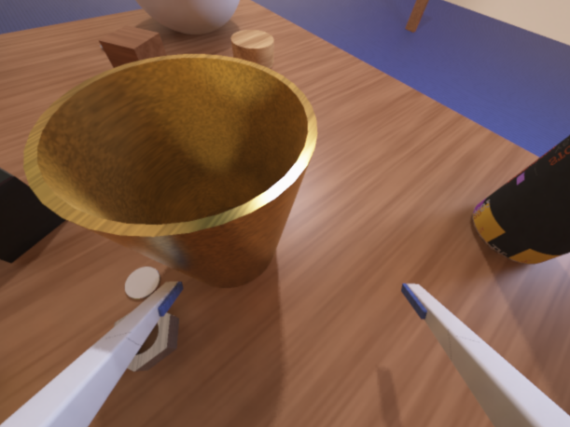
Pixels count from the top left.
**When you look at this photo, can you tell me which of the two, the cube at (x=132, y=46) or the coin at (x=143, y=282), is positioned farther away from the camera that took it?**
The cube.

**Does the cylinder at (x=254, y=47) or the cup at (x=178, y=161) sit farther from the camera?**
The cylinder.

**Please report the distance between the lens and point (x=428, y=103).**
Roughly 0.254 m.

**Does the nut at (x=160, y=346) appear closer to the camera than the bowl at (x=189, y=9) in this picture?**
Yes.

